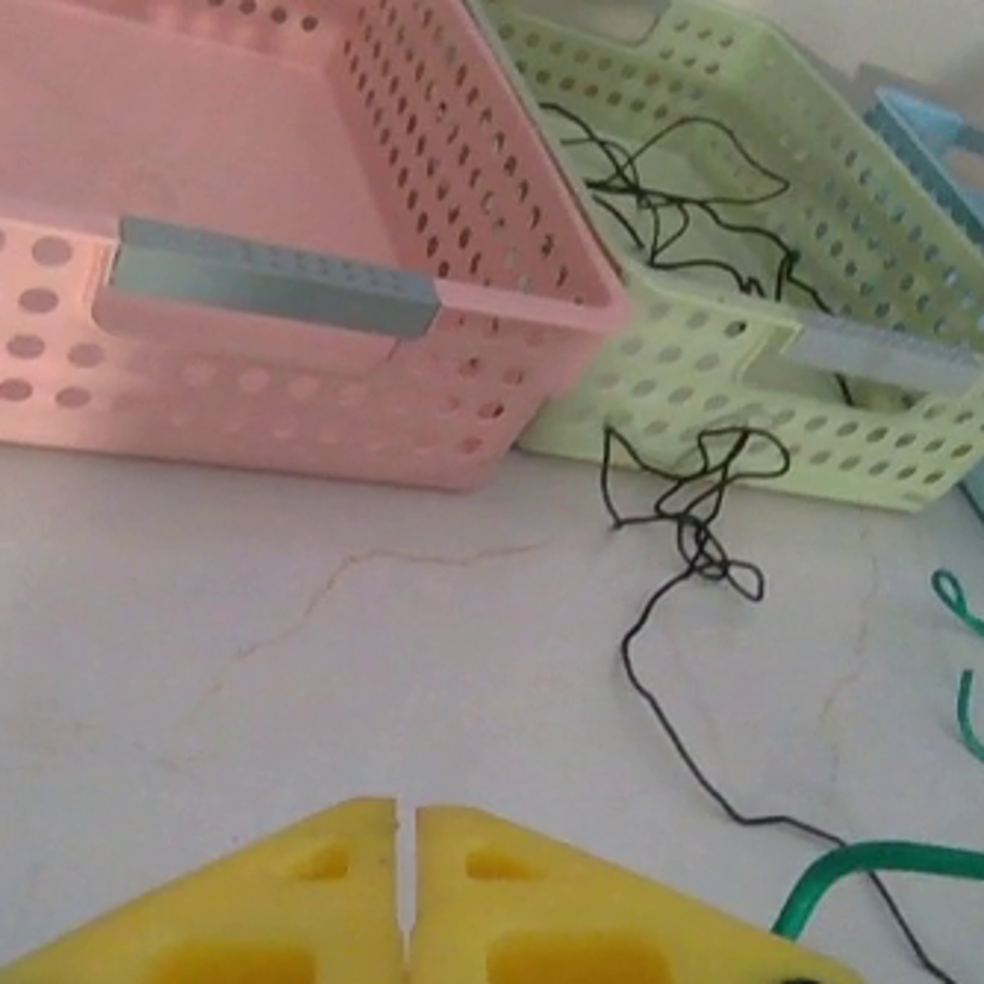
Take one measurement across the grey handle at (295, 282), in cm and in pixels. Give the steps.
Physical size ≈ 7.7 cm
Edges: (120, 253), (436, 306)
Size in the image = √((436 - 120)² + (306 - 253)²) = 320 px
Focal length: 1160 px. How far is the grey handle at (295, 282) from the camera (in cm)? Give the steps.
Distance = focal length × physical size / size in the image = 1160 × 7.7 / 320 = 27.9 cm
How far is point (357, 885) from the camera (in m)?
0.08
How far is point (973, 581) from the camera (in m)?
0.45
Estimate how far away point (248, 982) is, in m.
0.07
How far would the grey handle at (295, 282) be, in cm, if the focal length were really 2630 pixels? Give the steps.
Distance = focal length × physical size / size in the image = 2630 × 7.7 / 320 = 63.3 cm
